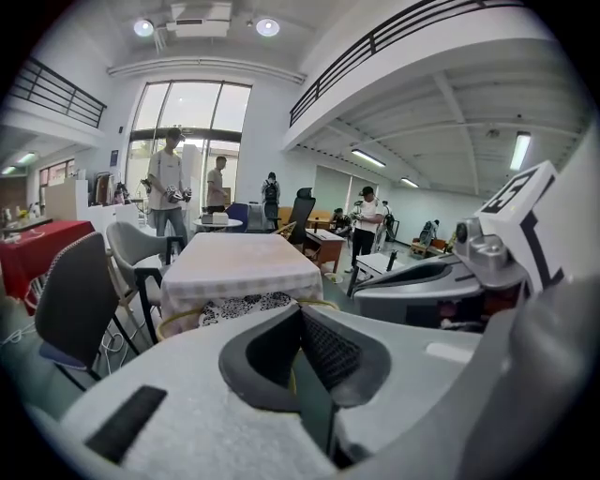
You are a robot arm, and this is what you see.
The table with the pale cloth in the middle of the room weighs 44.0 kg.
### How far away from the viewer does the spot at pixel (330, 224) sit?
approximately 421cm

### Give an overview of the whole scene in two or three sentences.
The room has white walls, a tall window and an upper level with dark railings. A table with a pale cloth stands in the middle with chairs beside it, and a red-covered table is on the left. Several people are standing further back, while grey and black gripper parts fill the foreground.

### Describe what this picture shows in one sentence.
A fisheye view from a robot or gripper camera shows a bright, high-ceilinged room with tables, chairs and several people standing around.

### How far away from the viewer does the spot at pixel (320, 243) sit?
approximately 206cm

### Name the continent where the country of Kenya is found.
Kenya is in Africa.

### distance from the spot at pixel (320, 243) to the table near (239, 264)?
approximately 159cm

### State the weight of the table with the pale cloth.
The table with the pale cloth weighs 44.0 kg.

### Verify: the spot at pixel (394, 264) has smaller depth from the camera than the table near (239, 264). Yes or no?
no

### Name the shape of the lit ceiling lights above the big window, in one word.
Round

